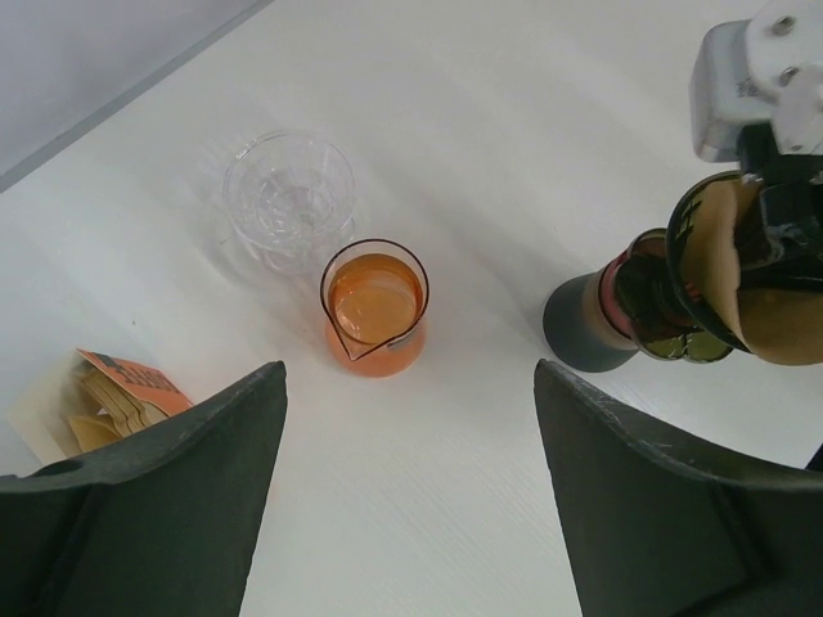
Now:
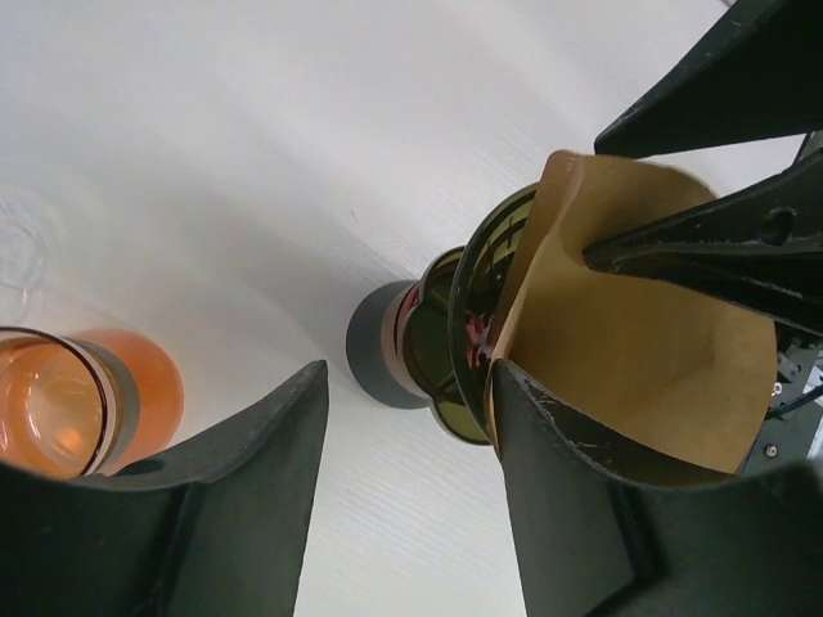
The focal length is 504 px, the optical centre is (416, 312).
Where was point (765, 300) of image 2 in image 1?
moved
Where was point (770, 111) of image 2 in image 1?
moved
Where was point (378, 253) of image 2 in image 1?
[573, 257]
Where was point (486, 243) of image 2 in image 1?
[689, 202]
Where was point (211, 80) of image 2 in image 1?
[469, 129]
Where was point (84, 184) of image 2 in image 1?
[384, 188]
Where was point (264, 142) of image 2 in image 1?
[500, 172]
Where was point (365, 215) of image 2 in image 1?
[566, 229]
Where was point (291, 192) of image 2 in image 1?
[515, 207]
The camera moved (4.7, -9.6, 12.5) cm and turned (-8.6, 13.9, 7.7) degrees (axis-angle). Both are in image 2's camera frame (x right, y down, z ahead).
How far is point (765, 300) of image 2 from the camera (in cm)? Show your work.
Match in image 1: it moved, so can't triangulate
Depth ≈ 14.8 cm
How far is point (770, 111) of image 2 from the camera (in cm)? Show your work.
Match in image 1: it moved, so can't triangulate
Depth ≈ 15.6 cm
